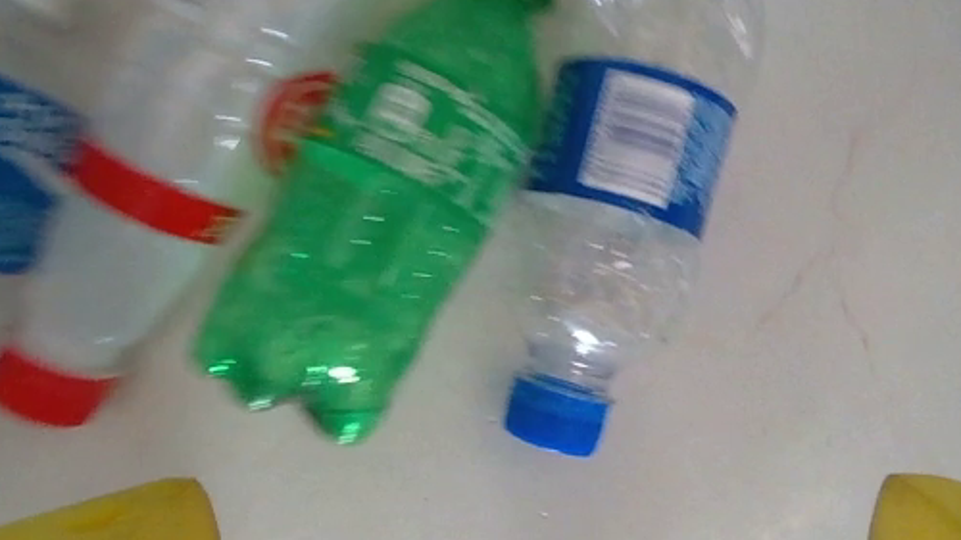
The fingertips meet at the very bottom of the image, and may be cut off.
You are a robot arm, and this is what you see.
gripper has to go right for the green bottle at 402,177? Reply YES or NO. NO.
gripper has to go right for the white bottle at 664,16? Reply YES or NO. YES.
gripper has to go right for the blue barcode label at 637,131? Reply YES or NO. YES.
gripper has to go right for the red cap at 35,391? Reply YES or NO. NO.
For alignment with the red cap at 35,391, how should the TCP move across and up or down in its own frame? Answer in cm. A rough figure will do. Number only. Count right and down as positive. -13, 5
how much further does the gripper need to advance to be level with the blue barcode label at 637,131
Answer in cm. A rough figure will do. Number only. 13
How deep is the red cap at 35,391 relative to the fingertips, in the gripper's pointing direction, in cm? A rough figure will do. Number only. 9
